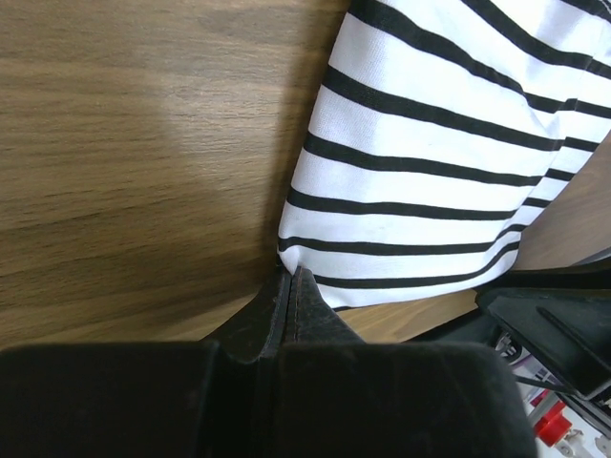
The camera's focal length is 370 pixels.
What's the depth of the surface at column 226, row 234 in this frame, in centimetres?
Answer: About 12.5 centimetres from the camera.
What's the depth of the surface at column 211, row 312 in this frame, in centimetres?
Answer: About 14.1 centimetres from the camera.
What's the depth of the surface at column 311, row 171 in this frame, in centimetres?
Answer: About 12.3 centimetres from the camera.
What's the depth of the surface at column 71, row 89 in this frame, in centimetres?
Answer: About 8.0 centimetres from the camera.
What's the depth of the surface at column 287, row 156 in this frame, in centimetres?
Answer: About 12.2 centimetres from the camera.
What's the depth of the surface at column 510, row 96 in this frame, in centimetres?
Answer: About 15.3 centimetres from the camera.
